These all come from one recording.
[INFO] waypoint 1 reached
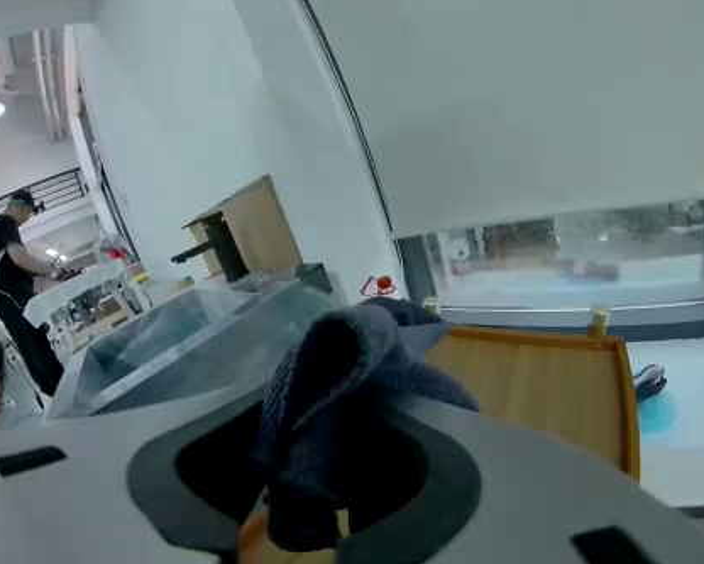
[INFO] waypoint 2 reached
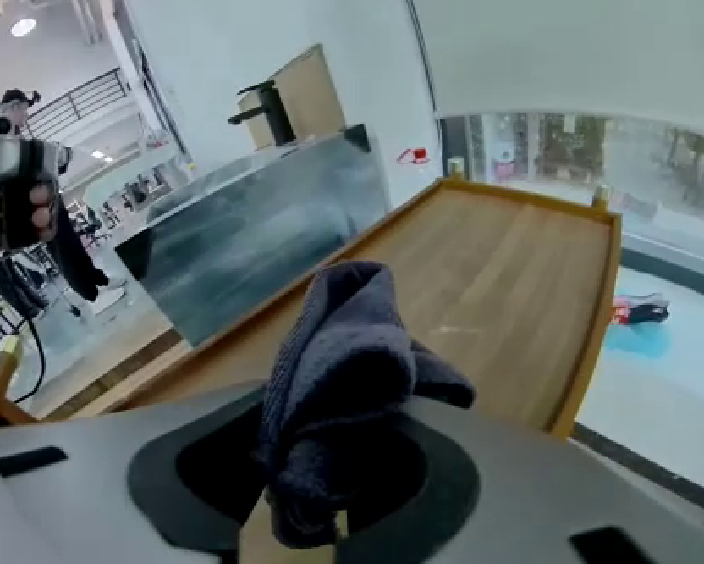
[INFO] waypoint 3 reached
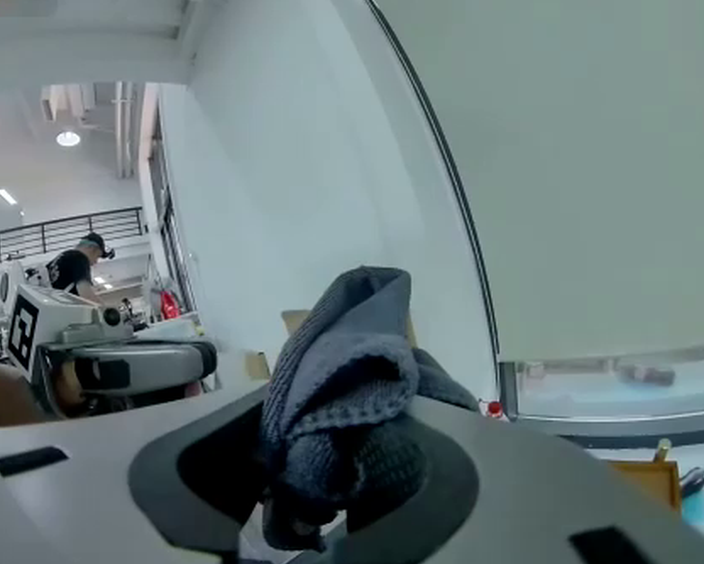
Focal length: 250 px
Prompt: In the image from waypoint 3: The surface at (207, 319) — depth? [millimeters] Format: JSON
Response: {"answer_mm": 2105}

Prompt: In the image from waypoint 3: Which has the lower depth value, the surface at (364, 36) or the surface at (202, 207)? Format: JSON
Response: {"answer": "surface at (364, 36)"}

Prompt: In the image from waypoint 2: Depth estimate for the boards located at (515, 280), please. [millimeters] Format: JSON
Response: {"answer_mm": 255}

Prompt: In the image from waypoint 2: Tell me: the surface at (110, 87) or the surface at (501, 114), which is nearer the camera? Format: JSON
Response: {"answer": "surface at (501, 114)"}

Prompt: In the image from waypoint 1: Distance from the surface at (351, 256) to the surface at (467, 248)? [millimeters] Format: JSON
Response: {"answer_mm": 641}

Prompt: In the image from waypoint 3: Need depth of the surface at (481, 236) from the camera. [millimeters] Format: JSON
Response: {"answer_mm": 660}

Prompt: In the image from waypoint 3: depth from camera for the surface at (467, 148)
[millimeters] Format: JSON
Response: {"answer_mm": 610}

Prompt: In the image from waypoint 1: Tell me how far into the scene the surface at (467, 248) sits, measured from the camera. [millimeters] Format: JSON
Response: {"answer_mm": 993}

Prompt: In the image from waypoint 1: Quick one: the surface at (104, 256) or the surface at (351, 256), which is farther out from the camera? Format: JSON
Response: {"answer": "surface at (104, 256)"}

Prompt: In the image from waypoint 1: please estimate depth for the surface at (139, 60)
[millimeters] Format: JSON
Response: {"answer_mm": 583}

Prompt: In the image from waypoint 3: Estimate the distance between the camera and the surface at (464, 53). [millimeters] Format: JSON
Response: {"answer_mm": 515}

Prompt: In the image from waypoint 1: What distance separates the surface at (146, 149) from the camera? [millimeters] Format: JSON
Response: {"answer_mm": 853}

